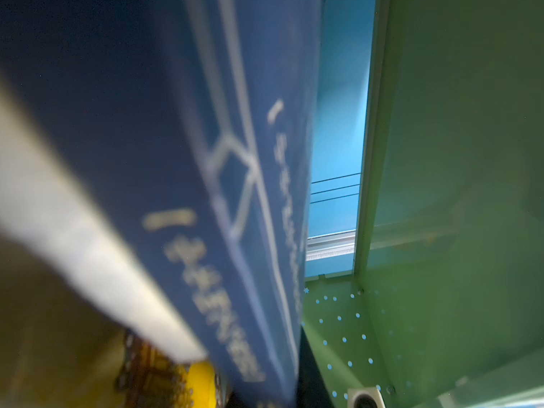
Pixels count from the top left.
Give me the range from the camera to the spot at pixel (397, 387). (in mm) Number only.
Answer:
316
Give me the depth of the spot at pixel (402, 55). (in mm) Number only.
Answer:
163
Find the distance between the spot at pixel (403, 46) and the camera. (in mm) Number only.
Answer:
159
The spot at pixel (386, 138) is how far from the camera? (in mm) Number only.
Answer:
213
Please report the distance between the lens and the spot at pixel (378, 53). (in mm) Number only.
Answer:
181
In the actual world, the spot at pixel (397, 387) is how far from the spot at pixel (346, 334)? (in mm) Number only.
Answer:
86
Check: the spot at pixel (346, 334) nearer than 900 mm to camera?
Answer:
yes
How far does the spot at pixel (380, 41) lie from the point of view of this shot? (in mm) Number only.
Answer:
176
